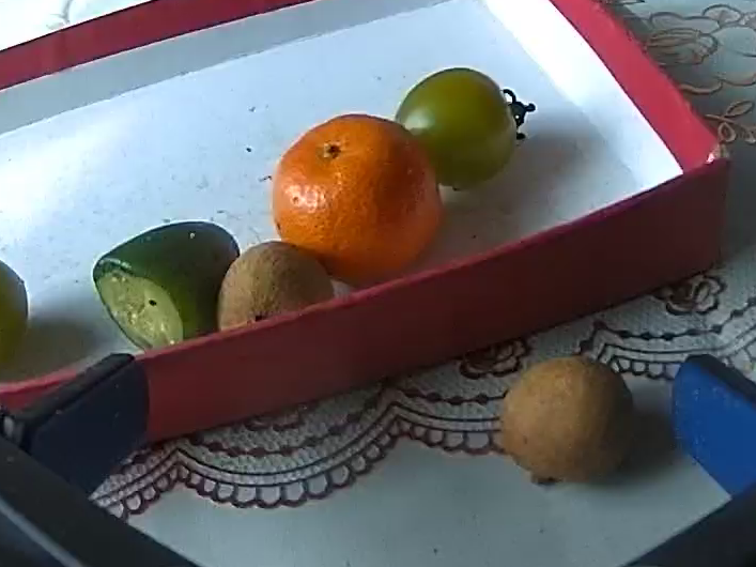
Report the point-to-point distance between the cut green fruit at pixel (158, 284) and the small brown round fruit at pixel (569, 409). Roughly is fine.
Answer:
10cm or so.
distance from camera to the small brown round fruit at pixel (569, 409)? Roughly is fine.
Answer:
I'd estimate 14cm.
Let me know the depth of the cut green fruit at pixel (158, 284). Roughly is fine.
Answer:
Roughly 18cm.
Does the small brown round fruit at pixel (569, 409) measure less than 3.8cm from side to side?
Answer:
yes
